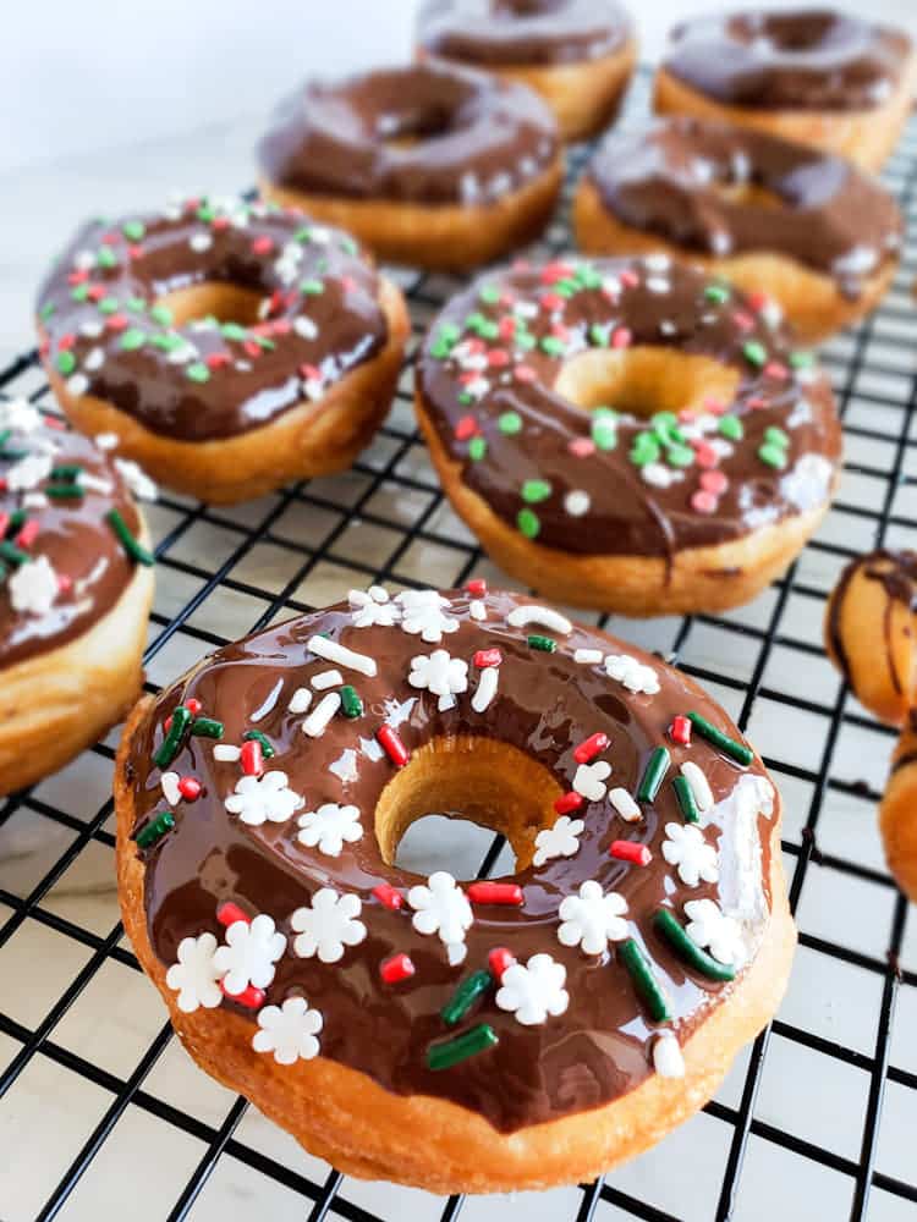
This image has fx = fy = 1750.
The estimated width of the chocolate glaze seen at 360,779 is 7 centimeters.
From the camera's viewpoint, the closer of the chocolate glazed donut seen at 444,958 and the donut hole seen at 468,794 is the chocolate glazed donut.
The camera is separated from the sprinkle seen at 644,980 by 18 centimeters.
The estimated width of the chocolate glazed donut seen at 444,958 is 7 centimeters.
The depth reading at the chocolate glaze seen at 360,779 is 20 centimeters.
